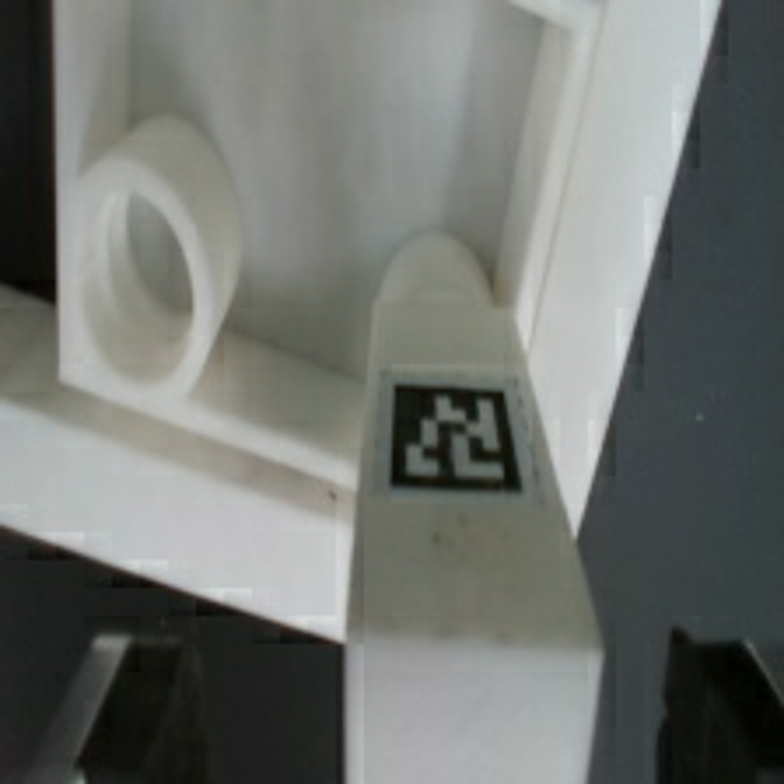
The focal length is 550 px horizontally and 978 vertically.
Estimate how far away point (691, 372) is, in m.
0.16
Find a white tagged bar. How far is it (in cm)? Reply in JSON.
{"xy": [449, 432], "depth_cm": 9.7}
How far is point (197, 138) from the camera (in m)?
0.14
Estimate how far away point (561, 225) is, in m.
0.12
